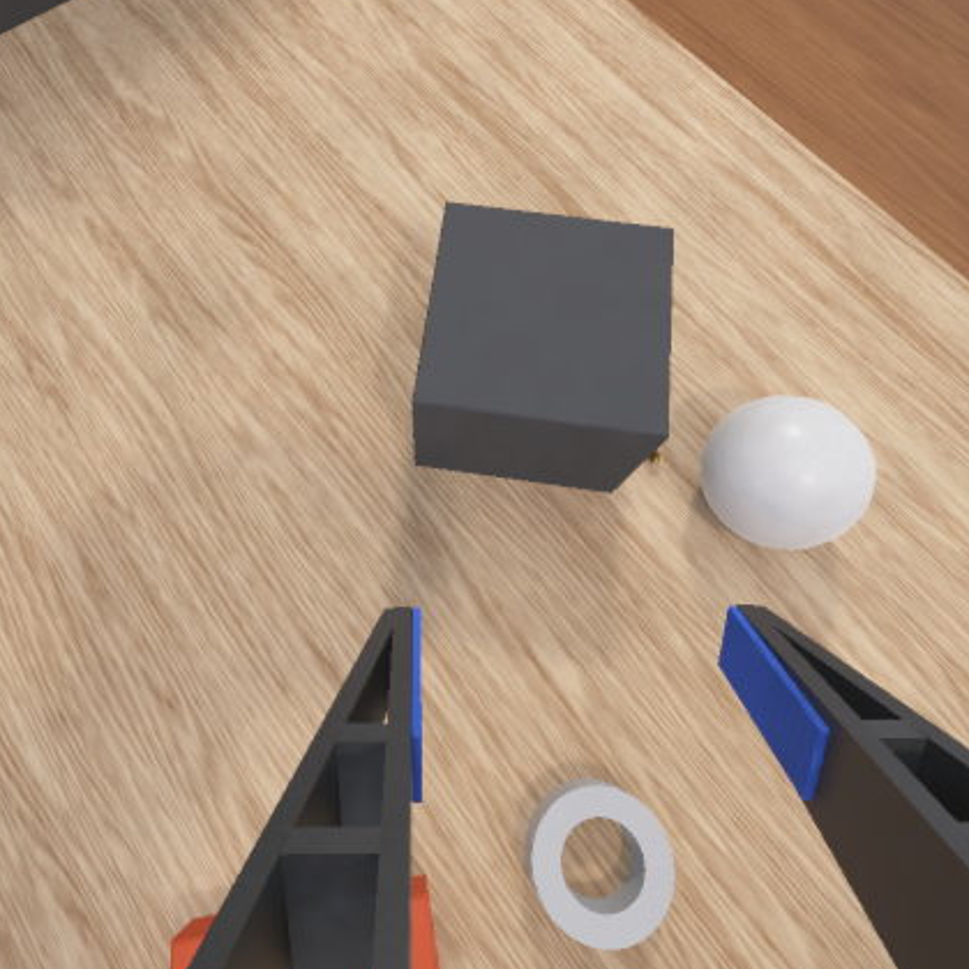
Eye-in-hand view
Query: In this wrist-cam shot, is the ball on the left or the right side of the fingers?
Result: right
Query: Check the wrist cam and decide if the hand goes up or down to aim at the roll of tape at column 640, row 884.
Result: down
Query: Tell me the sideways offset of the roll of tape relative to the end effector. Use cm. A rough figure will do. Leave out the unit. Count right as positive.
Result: 6
